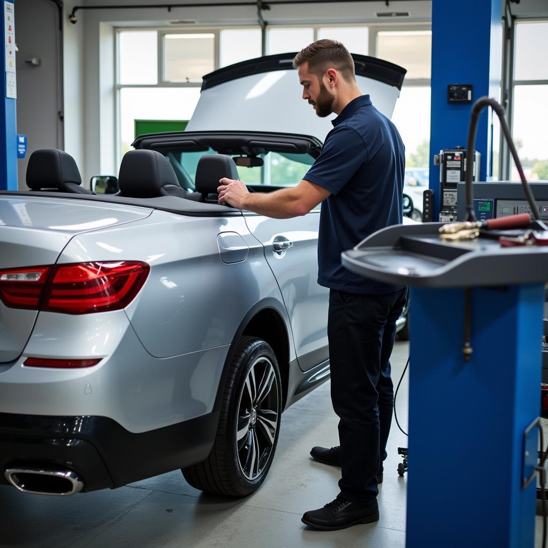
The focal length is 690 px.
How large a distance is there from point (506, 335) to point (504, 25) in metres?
11.3

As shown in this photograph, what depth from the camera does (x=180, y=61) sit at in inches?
530

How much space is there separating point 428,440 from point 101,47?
1300 centimetres

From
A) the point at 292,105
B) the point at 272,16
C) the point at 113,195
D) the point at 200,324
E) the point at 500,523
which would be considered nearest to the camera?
the point at 500,523

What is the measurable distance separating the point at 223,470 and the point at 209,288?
73 cm

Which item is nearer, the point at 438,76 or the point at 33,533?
the point at 33,533

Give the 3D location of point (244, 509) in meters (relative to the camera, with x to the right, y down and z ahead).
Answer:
(-0.12, 0.92, 2.70)

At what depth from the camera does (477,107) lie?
1716mm

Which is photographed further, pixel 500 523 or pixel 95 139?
pixel 95 139

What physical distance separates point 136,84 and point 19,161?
2716mm

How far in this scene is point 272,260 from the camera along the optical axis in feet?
9.27

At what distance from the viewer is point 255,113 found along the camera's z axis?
4.11m

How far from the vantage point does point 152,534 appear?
2.49 m

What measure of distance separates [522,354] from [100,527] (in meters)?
1.69

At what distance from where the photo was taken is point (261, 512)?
2.68m

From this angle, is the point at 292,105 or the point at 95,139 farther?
the point at 95,139

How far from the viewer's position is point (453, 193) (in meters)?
3.28

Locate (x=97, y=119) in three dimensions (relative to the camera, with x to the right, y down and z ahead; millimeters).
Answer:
(-3404, -2980, 13328)

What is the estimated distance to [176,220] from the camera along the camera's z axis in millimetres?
2318

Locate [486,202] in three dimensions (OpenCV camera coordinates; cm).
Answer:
(82, -28, 266)

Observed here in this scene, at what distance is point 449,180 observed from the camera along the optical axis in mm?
3217

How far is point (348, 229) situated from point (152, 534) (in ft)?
4.30

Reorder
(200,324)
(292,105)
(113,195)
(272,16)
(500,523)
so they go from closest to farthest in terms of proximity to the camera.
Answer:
(500,523) < (200,324) < (113,195) < (292,105) < (272,16)
